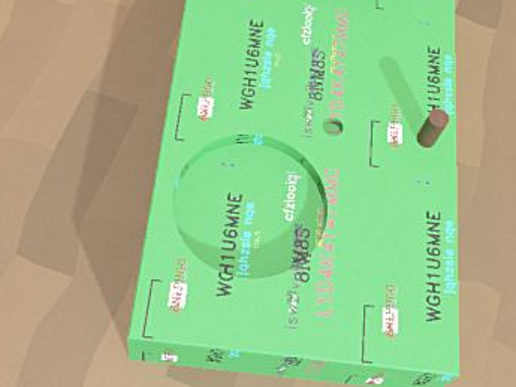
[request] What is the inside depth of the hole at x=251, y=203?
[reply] 0.6 cm
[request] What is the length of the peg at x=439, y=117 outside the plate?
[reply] 1.4 cm
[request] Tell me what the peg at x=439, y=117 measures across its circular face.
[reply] 0.6 cm
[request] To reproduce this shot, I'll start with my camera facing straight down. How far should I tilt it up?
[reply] 24 degrees
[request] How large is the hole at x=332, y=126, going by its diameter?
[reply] 0.7 cm
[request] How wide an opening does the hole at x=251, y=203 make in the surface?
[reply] 4.5 cm
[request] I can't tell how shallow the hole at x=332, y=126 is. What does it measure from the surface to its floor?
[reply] 0.4 cm
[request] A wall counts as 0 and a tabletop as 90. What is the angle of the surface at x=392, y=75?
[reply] 90 degrees
